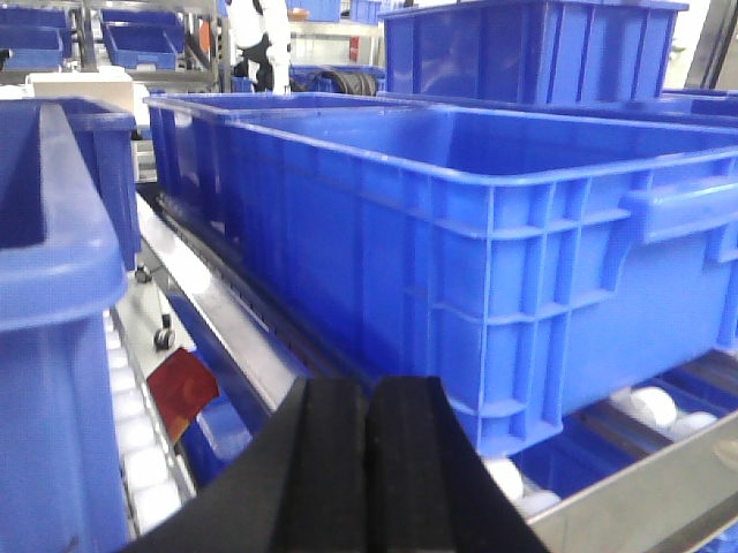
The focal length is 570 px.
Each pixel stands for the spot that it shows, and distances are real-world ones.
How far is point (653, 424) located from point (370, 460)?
0.38 metres

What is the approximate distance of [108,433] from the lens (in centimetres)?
20.6

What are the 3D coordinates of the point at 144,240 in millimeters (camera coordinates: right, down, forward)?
(-268, -14, 733)

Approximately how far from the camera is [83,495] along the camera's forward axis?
0.21m

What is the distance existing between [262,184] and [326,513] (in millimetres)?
466

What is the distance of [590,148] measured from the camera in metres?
0.58

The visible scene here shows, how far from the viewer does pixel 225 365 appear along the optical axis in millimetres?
469

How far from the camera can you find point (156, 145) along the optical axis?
3.132 ft

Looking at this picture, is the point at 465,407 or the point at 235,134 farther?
the point at 235,134

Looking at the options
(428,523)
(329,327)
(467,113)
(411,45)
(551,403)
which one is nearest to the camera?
(428,523)

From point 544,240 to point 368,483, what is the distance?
0.768 feet

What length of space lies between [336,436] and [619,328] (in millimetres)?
320

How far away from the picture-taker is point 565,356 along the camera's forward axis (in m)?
0.32

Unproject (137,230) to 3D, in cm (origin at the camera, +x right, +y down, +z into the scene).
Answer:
(-26.5, -2.4, 70.2)

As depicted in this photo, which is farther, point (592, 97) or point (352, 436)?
point (592, 97)

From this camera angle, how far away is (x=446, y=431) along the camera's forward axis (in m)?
0.09

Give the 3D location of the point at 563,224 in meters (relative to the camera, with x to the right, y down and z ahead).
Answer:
(0.108, -0.014, 0.298)

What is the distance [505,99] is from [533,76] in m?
0.06

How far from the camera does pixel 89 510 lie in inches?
8.32

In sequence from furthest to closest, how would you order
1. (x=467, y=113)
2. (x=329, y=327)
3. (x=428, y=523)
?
(x=467, y=113) > (x=329, y=327) > (x=428, y=523)

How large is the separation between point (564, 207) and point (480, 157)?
43.4cm

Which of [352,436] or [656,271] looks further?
[656,271]

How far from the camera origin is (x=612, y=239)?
0.32 m
